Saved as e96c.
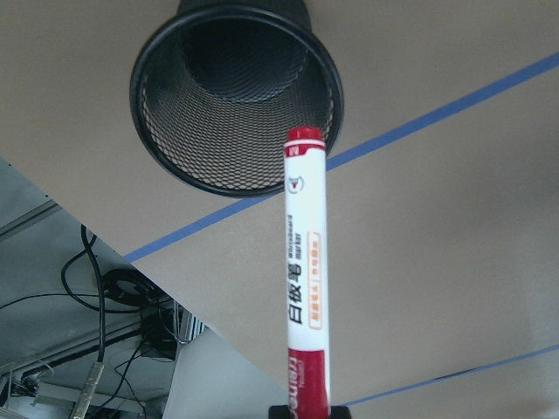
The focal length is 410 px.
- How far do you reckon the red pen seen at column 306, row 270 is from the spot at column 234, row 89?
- 0.181 m
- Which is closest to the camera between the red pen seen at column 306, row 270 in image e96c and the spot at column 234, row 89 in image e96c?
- the red pen seen at column 306, row 270 in image e96c
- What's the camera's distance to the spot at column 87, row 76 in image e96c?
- 0.269 m
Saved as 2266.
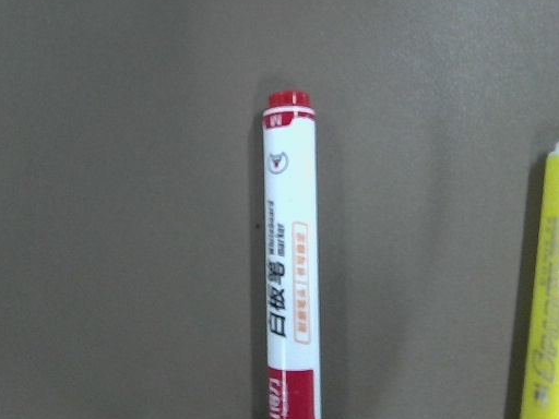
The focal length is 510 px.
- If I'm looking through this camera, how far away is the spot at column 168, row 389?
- 0.154 m
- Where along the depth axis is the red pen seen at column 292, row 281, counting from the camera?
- 0.138 m
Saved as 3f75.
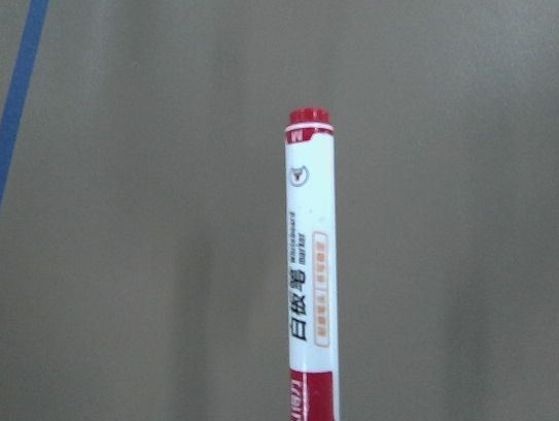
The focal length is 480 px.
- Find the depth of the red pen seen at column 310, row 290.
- 0.131 m
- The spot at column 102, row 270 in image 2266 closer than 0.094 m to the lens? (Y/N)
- N
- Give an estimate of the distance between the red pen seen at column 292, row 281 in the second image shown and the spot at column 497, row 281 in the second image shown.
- 0.069 m
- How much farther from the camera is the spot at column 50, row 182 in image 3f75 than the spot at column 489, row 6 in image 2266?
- 0.077 m
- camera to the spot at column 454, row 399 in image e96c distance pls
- 0.612 m
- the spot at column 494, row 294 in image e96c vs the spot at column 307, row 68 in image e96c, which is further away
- the spot at column 494, row 294 in image e96c
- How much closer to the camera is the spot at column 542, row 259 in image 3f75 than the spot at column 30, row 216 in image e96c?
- 1.146 m
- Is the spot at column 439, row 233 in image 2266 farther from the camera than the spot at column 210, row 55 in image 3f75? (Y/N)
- N
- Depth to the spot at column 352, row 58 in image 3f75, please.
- 0.249 m
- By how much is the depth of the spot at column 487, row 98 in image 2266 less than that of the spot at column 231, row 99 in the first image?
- 0.113 m
